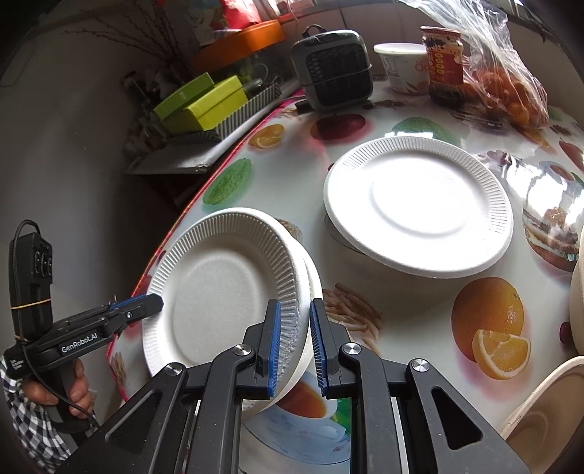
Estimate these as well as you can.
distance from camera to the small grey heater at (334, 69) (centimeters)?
Approximately 24.9 centimeters
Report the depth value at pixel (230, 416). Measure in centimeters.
Approximately 4.9 centimeters
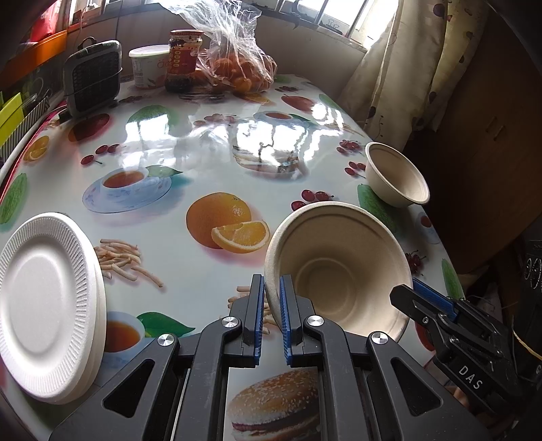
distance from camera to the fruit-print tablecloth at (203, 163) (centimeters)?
Approximately 23.3 centimeters
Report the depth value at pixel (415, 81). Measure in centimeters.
Approximately 37.5 centimeters
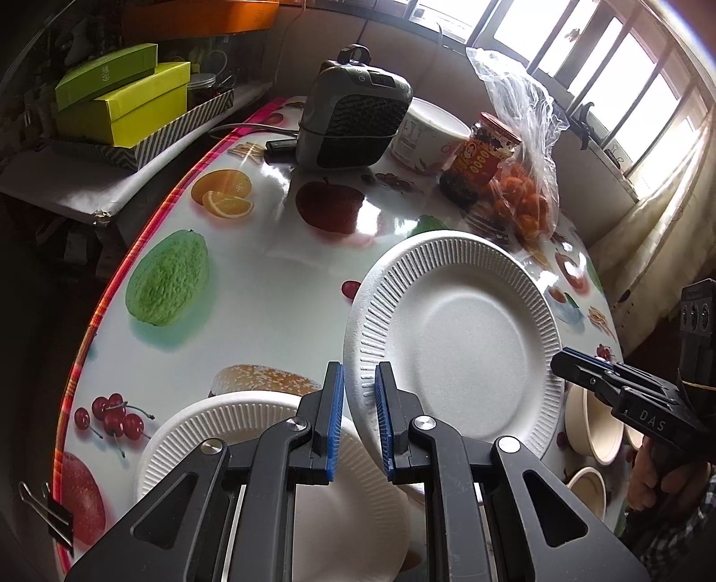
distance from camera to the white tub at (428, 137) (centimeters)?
Approximately 31.7 centimeters
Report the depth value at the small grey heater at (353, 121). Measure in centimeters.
Approximately 23.7 centimeters
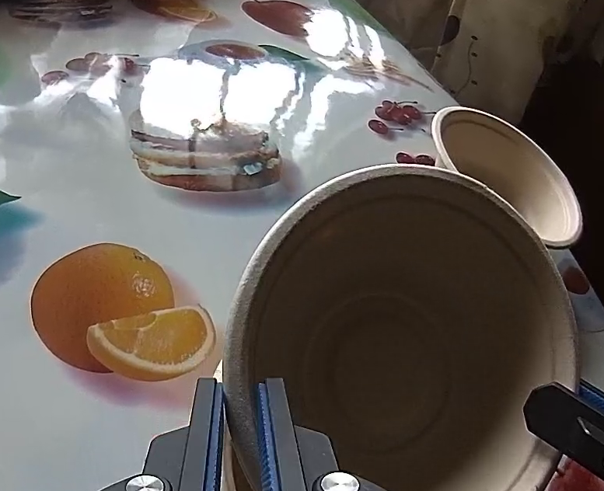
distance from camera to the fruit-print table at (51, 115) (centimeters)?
Approximately 25.3 centimeters
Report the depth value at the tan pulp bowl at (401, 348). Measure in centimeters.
Approximately 18.8 centimeters
